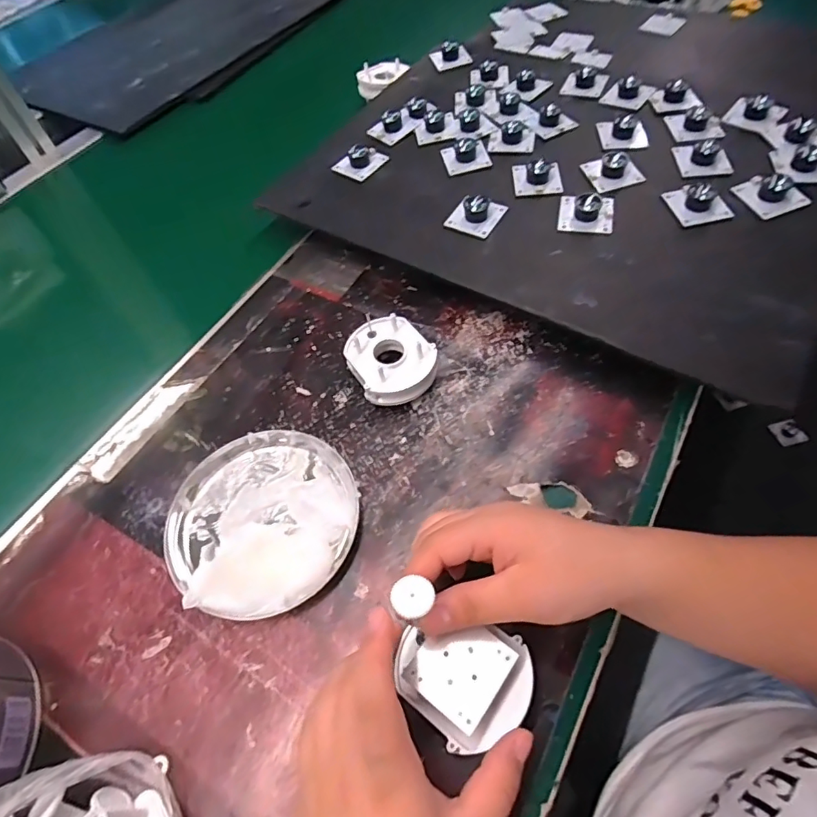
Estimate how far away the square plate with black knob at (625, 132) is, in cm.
48.3
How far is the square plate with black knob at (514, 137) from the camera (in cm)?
50.1
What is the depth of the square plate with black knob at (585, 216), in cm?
43.0
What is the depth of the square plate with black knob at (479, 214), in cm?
44.5
